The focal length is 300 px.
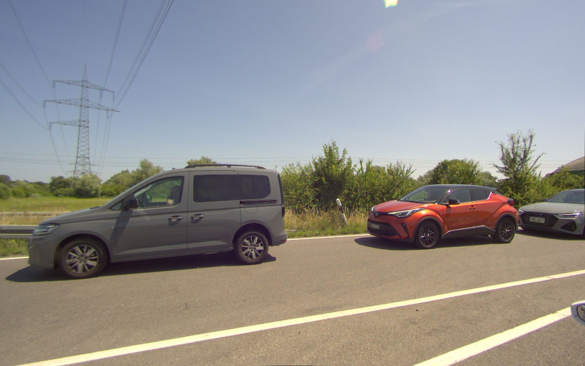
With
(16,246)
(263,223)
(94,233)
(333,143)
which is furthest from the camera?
(333,143)

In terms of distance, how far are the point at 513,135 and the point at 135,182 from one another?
61.4 ft

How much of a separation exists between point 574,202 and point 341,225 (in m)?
7.17

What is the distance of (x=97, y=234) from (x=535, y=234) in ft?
36.7

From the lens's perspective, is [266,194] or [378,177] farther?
[378,177]

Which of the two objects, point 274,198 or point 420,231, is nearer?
point 274,198

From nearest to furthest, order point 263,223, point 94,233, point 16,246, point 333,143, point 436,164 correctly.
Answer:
1. point 94,233
2. point 263,223
3. point 16,246
4. point 333,143
5. point 436,164

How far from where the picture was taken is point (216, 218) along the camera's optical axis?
5451 millimetres

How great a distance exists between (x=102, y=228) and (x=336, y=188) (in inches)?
612

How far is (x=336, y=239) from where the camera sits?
8044 mm

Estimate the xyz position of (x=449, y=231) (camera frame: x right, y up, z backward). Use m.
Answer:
(3.95, -1.13, -7.68)

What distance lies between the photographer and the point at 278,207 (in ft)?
19.6

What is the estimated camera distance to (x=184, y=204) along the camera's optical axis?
5366 mm

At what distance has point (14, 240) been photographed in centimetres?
700

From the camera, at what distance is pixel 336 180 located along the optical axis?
19086 millimetres

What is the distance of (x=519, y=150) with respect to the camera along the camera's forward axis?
1656 cm

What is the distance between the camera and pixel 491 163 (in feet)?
54.6

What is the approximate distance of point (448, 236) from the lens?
28.2 ft

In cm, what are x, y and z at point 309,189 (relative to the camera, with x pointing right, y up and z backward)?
(92, -27, -1842)

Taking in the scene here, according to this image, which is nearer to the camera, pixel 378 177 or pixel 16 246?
pixel 16 246

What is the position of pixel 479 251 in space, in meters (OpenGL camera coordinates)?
(4.16, -1.44, -6.77)

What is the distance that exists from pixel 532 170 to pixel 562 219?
11267 millimetres

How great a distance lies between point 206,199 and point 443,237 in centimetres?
657
